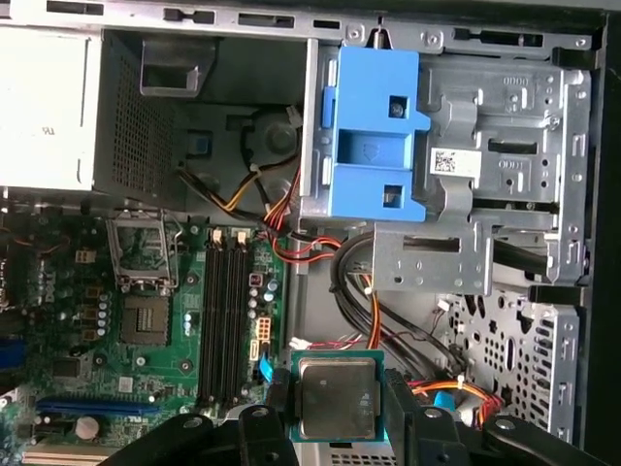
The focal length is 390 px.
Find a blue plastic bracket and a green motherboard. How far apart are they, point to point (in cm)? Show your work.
Blue plastic bracket: pixel (378, 120), depth: about 18.2 cm
Green motherboard: pixel (121, 356), depth: about 33.0 cm
Gap in the image plane: about 25.2 cm
Depth gap = 33.0 - 18.2 = 14.8 cm
Total distance = sqrt(gap in the image plane^2 + depth gap^2) = sqrt(25.2^2 + 14.8^2) = 29.2 cm
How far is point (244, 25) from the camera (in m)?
0.18
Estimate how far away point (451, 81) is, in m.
0.19
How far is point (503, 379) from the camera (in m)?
0.25
